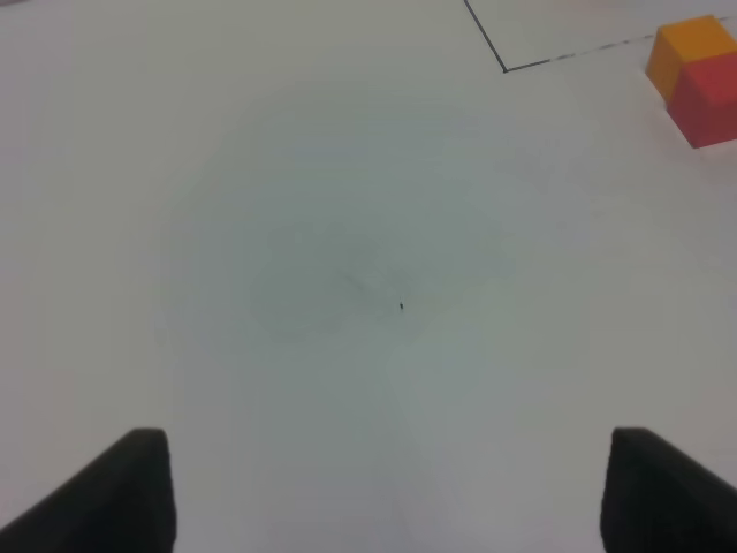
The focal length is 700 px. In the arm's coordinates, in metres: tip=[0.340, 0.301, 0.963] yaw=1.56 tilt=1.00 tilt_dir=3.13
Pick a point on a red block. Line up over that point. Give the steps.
Red block: pixel (703, 108)
Spot straight below the gripper: below the picture
Error right in the picture: about 0.212 m
Error up in the picture: about 0.303 m
Picture right, in the arm's axes = (cos(yaw), sin(yaw)) = (cos(1.56), sin(1.56)) = (0.011, 1.000)
Picture up, in the arm's axes = (-sin(yaw), cos(yaw)) = (-1.000, 0.011)
Move = error right * picture right + error up * picture up = 0.212 * (0.011, 1.000) + 0.303 * (-1.000, 0.011) = (-0.301, 0.215) m
Target = tip + move = (0.340, 0.301) + (-0.301, 0.215) = (0.039, 0.516) m
Distance to move = sqrt((-0.301)^2 + 0.215^2) = 0.370 m
Lined up to begin with (within 0.02 m)? 0.370 >= 0.02, so no
